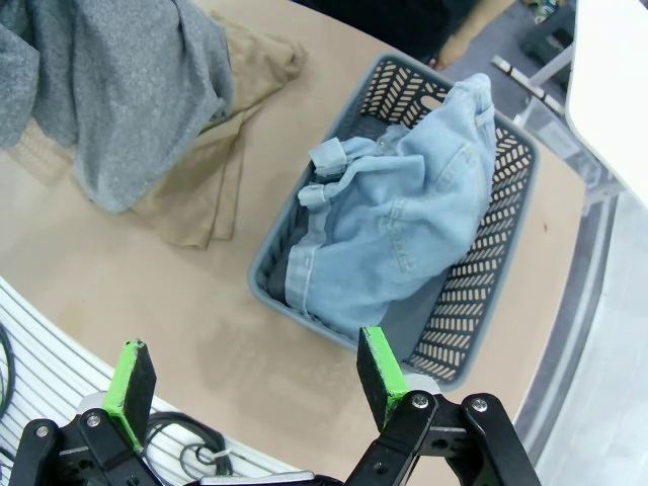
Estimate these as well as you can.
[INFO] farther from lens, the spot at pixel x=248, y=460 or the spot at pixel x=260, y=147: The spot at pixel x=260, y=147
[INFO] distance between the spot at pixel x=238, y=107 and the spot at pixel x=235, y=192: 0.115 meters
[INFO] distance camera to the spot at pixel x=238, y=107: 0.444 meters
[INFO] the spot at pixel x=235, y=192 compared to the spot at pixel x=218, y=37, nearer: The spot at pixel x=218, y=37
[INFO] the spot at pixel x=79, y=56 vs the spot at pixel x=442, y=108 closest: The spot at pixel x=79, y=56
